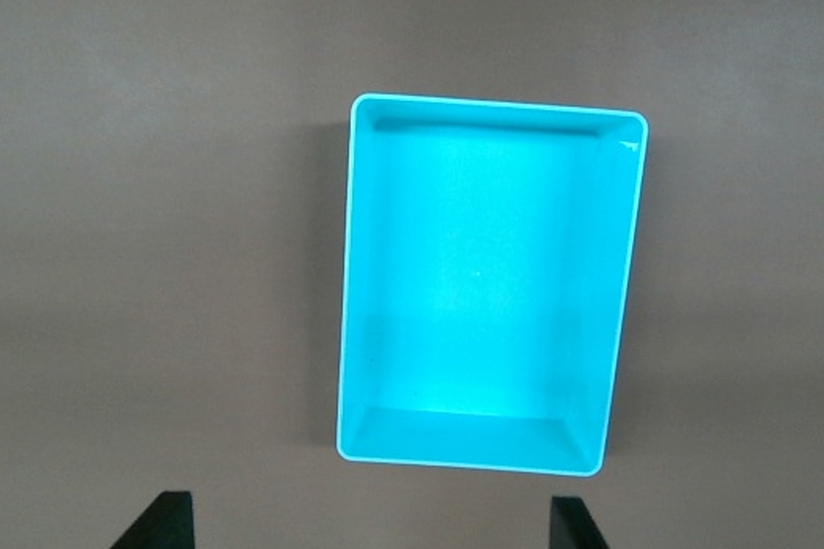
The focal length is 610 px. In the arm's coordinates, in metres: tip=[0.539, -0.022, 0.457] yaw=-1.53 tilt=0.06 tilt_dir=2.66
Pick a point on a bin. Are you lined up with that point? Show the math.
Bin: pixel (492, 104)
Spot straight below the gripper: (416, 266)
Gap right in the image ~ 0.065 m
Gap up in the image ~ 0.146 m
Image right, in the arm's axes = (cos(yaw), sin(yaw)) = (cos(-1.53), sin(-1.53)) = (0.041, -0.999)
Image up, in the arm's axes = (-sin(yaw), cos(yaw)) = (0.999, 0.041)
Move = gap right * image right + gap up * image up = 0.065 * (0.041, -0.999) + 0.146 * (0.999, 0.041) = (0.149, -0.059) m
New position = tip + move = (0.539, -0.022) + (0.149, -0.059) = (0.688, -0.081) m
Length of the move = sqrt(0.149**2 + (-0.059)**2) = 0.160 m
Lined up (within 0.02 m)? 0.160 >= 0.02, so no
